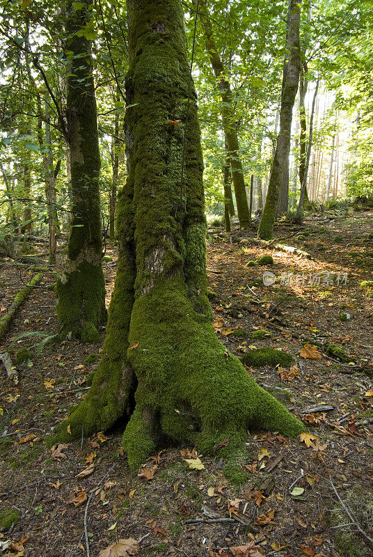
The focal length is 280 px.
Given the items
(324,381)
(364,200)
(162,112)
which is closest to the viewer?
(162,112)

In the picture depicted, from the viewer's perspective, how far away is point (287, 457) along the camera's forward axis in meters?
2.20

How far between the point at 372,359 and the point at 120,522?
3.79 metres

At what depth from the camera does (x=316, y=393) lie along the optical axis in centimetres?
321

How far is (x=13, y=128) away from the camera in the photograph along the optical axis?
4.11 metres

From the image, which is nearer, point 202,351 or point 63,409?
point 202,351

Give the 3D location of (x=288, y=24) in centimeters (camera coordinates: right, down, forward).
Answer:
(344, -857, 951)

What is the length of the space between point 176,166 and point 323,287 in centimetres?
555

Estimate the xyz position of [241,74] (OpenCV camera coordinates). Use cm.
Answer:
(72, -267, 367)

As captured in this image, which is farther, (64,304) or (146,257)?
(64,304)

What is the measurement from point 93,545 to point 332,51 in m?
14.3

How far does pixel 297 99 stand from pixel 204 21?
21.0 meters

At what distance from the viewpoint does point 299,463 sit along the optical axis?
2145 millimetres

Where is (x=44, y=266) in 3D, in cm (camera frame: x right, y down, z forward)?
(-428, -37, 847)

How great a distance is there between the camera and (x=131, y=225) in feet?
9.95

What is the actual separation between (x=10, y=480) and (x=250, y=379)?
240 centimetres

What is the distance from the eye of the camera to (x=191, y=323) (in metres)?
2.76

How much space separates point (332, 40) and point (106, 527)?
13791 mm

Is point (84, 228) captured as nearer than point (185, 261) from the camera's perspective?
No

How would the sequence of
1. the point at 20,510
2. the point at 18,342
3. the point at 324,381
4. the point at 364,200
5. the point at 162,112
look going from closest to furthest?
the point at 20,510 → the point at 162,112 → the point at 324,381 → the point at 18,342 → the point at 364,200

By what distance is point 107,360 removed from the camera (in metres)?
3.04

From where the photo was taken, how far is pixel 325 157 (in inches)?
1954

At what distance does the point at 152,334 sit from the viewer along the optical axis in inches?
108
